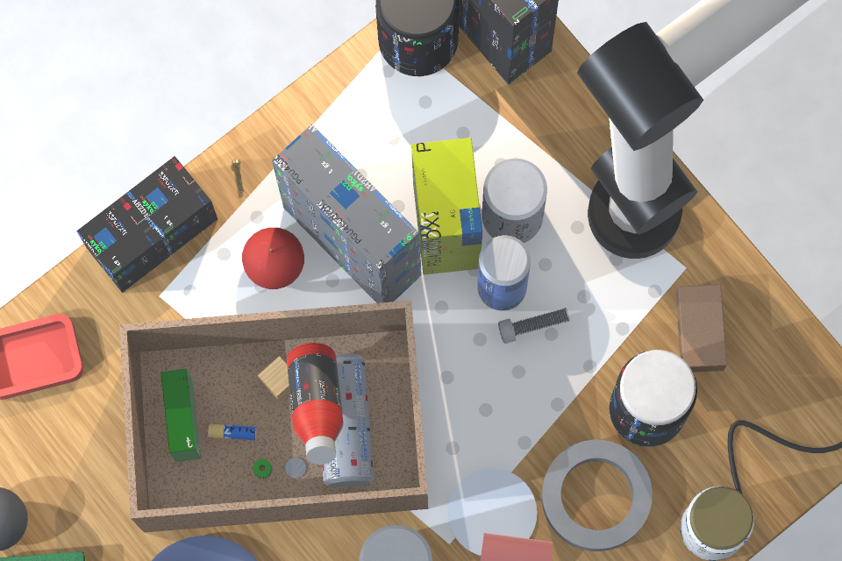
the jar at (652, 398) distance from viewpoint = 2.6m
range to the coaster at (491, 507) = 2.7m
the battery at (231, 431) distance from lens = 2.7m
the surface at (592, 12) z distance from camera = 3.6m
